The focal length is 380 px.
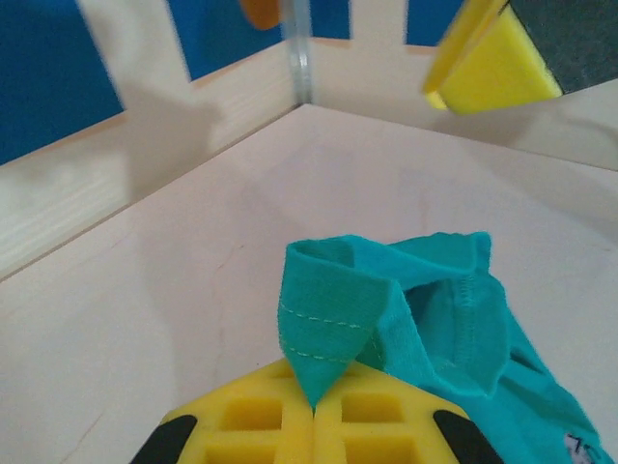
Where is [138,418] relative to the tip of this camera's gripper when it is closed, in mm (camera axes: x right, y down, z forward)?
(-152, 129, 237)

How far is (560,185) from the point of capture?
51.7 cm

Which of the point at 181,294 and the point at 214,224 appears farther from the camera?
the point at 214,224

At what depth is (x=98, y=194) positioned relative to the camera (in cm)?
56.3

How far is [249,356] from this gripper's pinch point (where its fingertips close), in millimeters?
293

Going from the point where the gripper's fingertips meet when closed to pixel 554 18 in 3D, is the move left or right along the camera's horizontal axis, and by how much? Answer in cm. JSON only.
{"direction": "right", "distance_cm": 7.6}

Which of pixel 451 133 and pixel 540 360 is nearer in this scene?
pixel 540 360

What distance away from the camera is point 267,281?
1.443 ft

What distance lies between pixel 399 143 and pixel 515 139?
196mm

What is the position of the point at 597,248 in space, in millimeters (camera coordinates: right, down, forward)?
(324, 20, 423)

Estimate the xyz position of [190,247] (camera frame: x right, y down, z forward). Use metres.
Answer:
(-0.156, 0.022, 0.499)

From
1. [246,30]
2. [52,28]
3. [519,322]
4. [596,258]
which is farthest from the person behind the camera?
[246,30]

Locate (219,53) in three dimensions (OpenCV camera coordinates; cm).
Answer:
(-15.6, -30.9, 65.6)

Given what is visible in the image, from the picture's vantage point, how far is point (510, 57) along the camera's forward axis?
126 millimetres

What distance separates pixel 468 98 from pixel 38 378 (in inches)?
17.55

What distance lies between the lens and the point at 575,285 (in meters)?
0.389

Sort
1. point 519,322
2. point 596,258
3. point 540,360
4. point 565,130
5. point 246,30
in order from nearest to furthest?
point 540,360
point 519,322
point 596,258
point 565,130
point 246,30

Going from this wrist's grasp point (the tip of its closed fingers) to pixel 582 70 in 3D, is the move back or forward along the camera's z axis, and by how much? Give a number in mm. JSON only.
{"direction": "forward", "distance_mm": 30}

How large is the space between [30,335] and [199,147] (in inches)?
15.56

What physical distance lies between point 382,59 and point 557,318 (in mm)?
545

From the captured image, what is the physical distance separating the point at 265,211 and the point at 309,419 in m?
0.490

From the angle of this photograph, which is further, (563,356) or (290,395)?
(563,356)

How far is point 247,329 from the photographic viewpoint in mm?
391

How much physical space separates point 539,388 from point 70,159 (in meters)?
0.592

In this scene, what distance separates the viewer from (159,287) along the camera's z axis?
449 millimetres

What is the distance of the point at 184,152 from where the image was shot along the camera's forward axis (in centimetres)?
66.3

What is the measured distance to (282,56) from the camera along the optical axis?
2.563 feet
